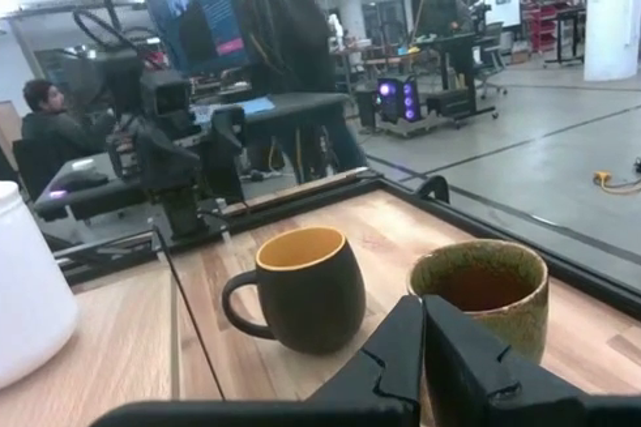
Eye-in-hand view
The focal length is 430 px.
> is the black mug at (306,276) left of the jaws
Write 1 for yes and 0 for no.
1
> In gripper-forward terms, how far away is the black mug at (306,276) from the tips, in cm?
Around 24.0 centimetres
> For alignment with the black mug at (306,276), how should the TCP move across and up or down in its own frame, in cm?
7.4 centimetres left; 10.6 centimetres down
